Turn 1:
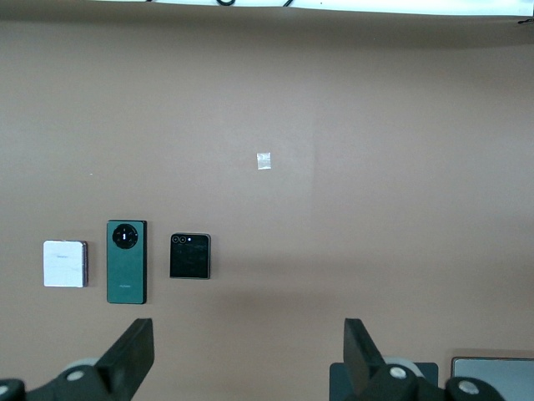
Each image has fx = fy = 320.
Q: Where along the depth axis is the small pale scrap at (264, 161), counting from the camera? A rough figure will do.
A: 60 cm
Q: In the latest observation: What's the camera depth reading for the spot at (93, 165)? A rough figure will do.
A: 60 cm
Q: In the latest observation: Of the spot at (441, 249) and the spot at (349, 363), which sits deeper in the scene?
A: the spot at (441, 249)
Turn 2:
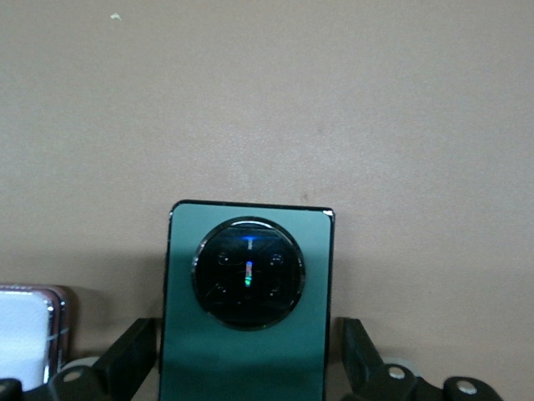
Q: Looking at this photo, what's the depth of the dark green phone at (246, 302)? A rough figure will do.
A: 13 cm
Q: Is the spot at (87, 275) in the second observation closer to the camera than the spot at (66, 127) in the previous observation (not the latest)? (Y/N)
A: Y
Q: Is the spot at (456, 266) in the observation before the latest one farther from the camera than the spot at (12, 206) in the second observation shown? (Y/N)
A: Y
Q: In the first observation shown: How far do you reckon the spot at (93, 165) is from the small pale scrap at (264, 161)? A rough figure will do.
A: 32 cm
